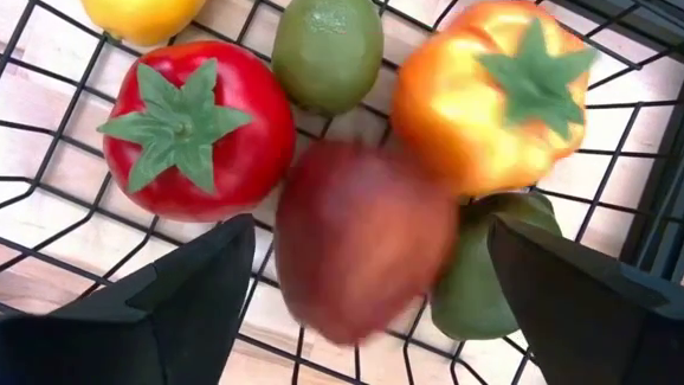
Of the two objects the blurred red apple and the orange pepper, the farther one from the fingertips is the orange pepper.
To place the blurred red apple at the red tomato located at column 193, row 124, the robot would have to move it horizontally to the left in the image.
